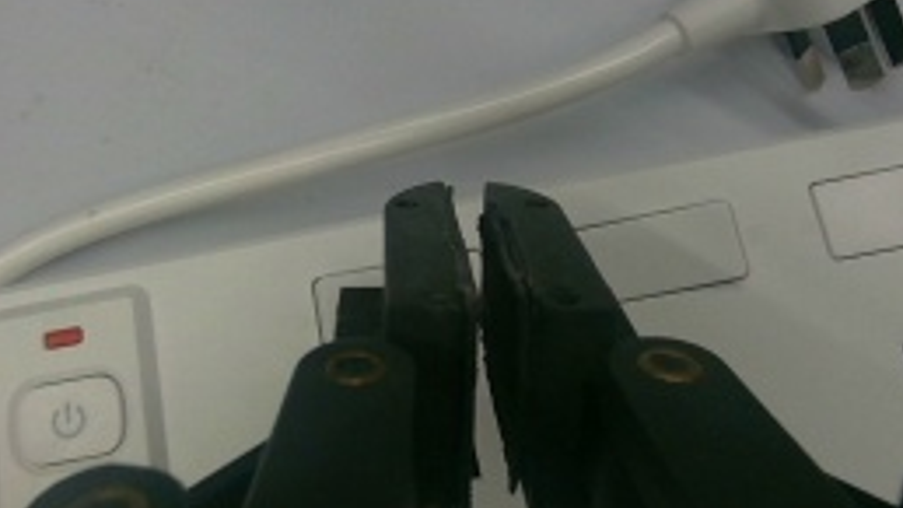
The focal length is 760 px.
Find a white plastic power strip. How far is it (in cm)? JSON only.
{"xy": [897, 264], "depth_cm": 12.5}
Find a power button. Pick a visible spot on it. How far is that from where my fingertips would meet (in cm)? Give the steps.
Where the fingertips would meet: pixel (457, 260), depth ≈ 11.2 cm
Power button: pixel (71, 411), depth ≈ 12.7 cm
Ahead = object depth − fingertip depth = 12.7 − 11.2 = 1.5 cm
Right of the fingertips ≈ -6.4 cm
Down from the fingertips ≈ 2.7 cm
Distance = √(ahead² + right² + down²) = √(1.5² + (-6.4)² + 2.7²) = 7.1 cm
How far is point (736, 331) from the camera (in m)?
0.124
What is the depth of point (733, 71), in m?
0.161
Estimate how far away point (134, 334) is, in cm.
13.0
